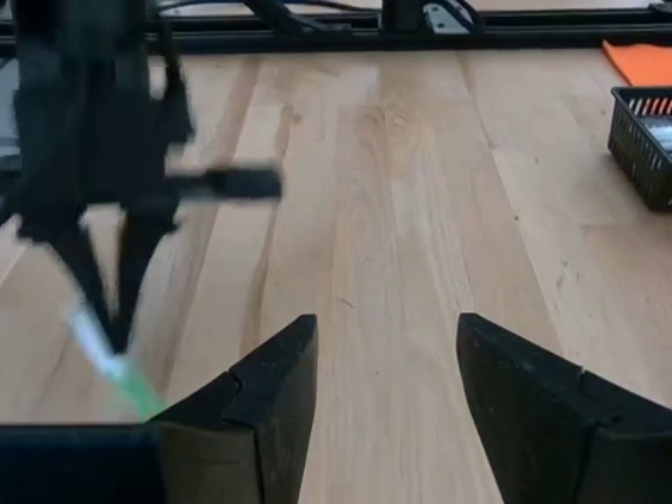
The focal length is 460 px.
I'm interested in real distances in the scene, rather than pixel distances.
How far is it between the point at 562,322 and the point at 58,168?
0.950ft

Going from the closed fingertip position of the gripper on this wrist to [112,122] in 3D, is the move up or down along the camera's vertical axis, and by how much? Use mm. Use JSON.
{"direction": "up", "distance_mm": 74}

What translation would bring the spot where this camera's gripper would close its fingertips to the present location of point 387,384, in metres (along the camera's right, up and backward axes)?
(0.017, -0.057, -0.151)

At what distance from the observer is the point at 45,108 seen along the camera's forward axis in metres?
0.195

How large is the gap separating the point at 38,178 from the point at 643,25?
66.0cm

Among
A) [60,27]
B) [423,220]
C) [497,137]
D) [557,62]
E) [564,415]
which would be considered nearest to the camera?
[564,415]

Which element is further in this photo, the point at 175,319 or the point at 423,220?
the point at 423,220

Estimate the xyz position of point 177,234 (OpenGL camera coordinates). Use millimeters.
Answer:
(-122, 13, -349)

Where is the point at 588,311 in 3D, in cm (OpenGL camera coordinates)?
(16.3, -3.9, -28.9)

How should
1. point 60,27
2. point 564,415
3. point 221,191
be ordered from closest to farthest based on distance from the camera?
point 564,415
point 60,27
point 221,191

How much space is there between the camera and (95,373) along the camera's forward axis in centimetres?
27.2

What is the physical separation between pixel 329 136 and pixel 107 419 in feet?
0.978

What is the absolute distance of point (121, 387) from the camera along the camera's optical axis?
0.265 metres

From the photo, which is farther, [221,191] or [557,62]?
[557,62]

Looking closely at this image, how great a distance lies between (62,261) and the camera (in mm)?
216

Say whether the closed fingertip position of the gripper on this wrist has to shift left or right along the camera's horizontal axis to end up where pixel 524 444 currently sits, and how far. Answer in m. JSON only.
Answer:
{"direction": "right", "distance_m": 0.019}

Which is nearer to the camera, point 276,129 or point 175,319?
point 175,319

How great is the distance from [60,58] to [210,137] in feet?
0.798

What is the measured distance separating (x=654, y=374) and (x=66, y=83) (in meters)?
0.340

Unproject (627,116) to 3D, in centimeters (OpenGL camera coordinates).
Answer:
(23.4, 10.8, -35.8)

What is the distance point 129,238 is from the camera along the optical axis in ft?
0.739

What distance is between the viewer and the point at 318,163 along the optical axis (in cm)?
40.6

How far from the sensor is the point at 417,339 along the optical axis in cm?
28.0

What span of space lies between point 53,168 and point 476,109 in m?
0.388

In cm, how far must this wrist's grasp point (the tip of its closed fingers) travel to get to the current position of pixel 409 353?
17.3

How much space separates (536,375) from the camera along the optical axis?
7.1cm

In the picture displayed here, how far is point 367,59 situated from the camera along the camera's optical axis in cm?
53.9
